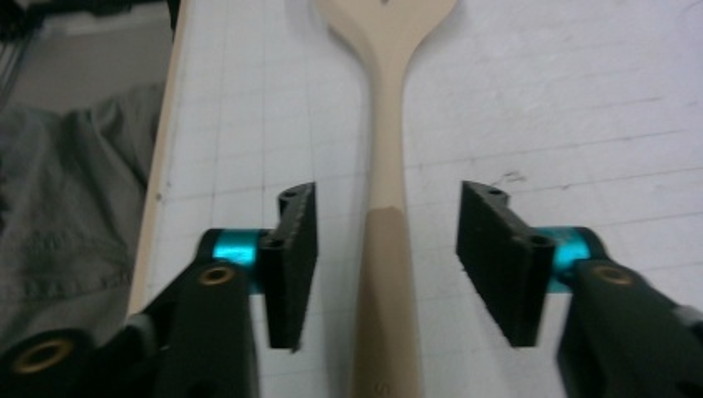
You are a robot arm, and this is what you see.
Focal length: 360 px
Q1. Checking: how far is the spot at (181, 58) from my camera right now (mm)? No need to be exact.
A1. 210

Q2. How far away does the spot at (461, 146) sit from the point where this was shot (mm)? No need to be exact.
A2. 167

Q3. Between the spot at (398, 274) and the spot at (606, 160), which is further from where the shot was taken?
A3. spot at (606, 160)

